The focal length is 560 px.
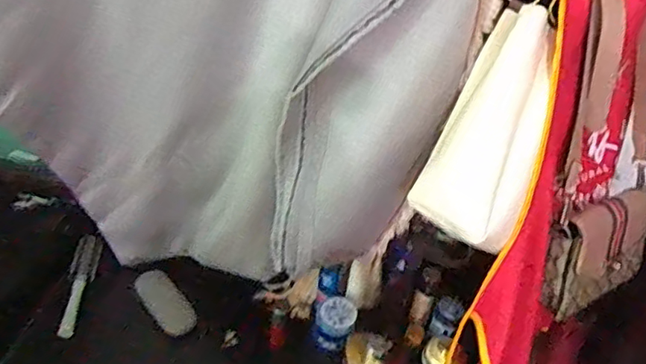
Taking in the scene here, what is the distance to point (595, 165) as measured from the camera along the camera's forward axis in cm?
73.3

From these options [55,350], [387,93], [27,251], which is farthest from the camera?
[27,251]

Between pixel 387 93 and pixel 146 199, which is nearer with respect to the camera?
pixel 387 93

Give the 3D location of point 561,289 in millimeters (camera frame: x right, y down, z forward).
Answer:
(294, 132, 685)

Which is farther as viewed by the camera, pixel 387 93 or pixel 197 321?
pixel 197 321

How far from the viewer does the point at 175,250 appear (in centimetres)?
108.8

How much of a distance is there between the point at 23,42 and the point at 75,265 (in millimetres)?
426

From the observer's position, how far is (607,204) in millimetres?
712

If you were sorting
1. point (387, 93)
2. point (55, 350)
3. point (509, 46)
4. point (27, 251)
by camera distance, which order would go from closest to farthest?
point (509, 46) → point (387, 93) → point (55, 350) → point (27, 251)

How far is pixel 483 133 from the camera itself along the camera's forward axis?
605mm

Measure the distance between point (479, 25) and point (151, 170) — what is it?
606 millimetres

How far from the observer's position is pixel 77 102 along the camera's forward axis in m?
0.913

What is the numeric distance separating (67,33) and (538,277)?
2.466ft

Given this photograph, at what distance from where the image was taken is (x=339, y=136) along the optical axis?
0.713m

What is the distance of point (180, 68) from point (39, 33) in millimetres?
210

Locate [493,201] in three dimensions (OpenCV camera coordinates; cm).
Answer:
(18.1, 2.1, 58.8)

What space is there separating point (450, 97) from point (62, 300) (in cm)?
78.3

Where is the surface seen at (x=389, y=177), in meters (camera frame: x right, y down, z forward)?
(0.086, -0.006, 0.714)

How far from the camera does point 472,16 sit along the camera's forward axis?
63.2cm

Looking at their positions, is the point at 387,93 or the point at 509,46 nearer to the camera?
the point at 509,46

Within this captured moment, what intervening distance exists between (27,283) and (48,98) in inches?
15.26

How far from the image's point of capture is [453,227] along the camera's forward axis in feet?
2.008

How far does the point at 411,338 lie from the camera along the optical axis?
2.945 feet
